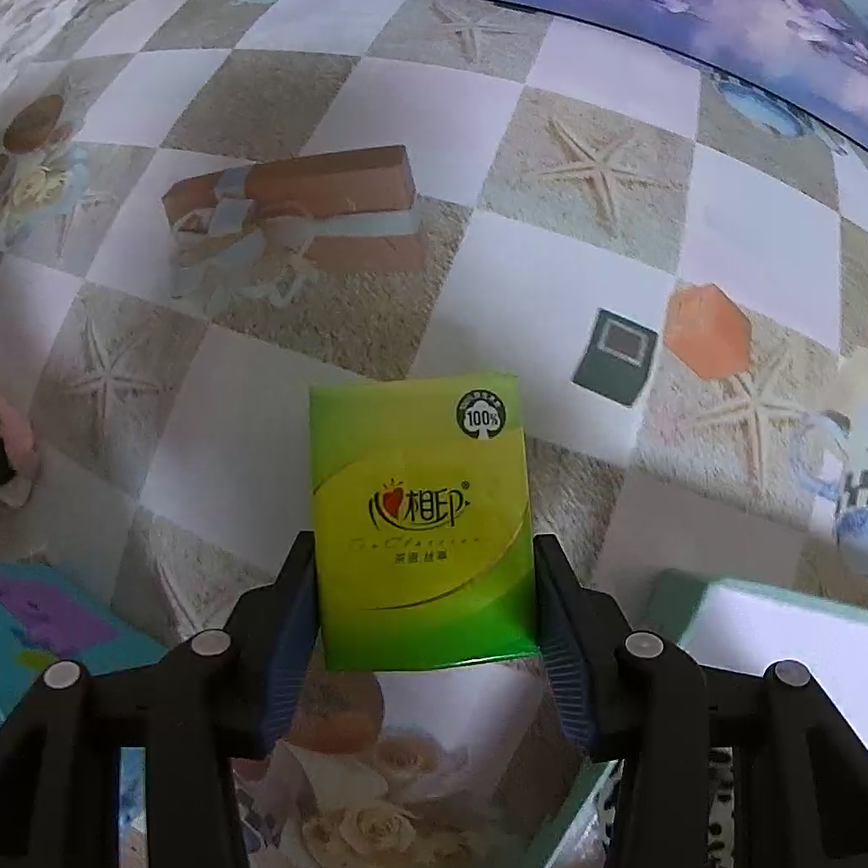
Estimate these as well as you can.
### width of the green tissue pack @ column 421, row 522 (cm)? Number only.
4.3

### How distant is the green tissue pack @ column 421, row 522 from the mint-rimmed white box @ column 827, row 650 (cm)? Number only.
14.1

